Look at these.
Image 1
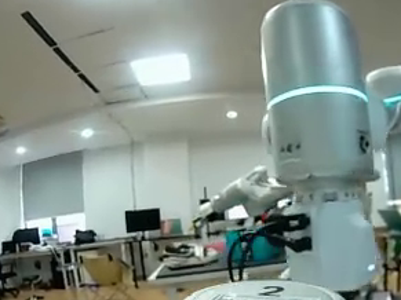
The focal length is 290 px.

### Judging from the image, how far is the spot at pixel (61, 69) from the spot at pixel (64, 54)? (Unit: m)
I'd say 0.30 m.

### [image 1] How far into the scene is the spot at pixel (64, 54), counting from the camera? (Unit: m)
The spot at pixel (64, 54) sits about 2.58 m away.

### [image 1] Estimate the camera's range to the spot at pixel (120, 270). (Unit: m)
It's 3.08 m away.

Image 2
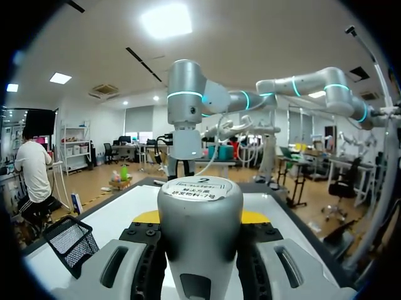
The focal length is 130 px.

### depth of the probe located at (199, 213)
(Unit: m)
0.06 m.

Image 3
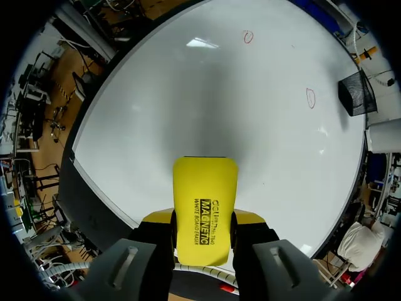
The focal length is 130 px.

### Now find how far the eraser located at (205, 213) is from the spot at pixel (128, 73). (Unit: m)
Estimated: 0.23 m.

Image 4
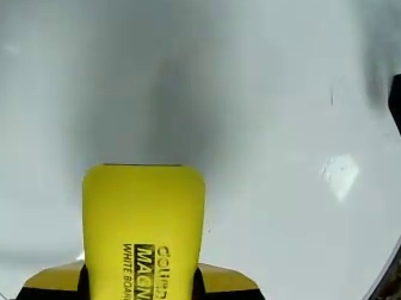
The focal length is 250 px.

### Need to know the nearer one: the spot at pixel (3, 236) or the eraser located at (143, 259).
It's the eraser located at (143, 259).

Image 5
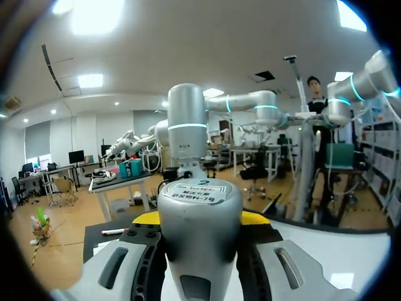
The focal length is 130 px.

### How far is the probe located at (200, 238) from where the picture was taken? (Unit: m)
0.06 m.

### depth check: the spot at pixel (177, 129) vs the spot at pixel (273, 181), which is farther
The more distant is the spot at pixel (273, 181).

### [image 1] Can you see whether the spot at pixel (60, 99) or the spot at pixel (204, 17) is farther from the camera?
Farther: the spot at pixel (60, 99)

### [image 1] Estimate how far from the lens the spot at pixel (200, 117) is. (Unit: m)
Estimated at 4.61 m.

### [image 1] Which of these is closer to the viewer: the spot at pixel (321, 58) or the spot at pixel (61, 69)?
The spot at pixel (321, 58) is closer to the camera.

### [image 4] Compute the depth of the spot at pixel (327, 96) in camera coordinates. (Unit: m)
0.22 m.

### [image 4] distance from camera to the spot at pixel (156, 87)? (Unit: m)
I'd say 0.17 m.

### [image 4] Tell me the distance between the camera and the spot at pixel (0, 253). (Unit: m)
Close to 0.13 m.

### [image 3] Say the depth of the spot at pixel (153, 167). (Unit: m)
0.16 m.

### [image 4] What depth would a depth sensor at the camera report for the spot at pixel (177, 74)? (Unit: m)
Its depth is about 0.17 m.

